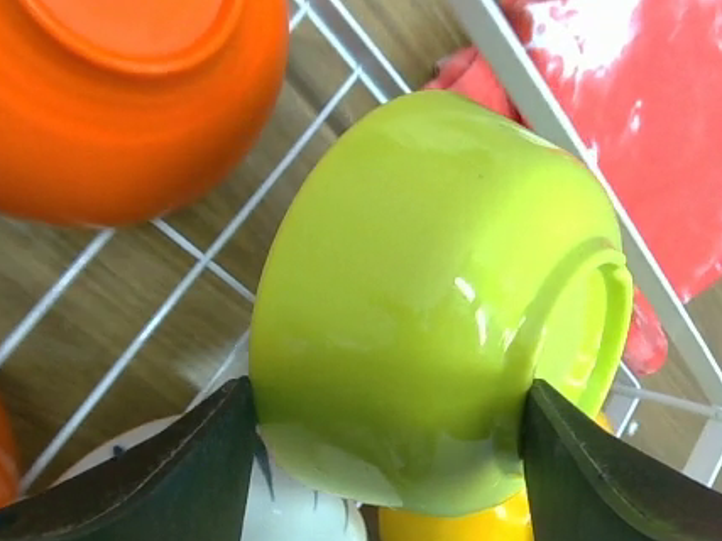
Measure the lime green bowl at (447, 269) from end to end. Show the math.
Actual size ~ 9.3 cm
Edges: (353, 497), (529, 132)
Apparent size = sqrt((529 - 353)**2 + (497 - 132)**2) = 405 px
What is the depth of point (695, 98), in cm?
37.3
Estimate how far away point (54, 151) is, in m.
0.14
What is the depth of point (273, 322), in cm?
13.4
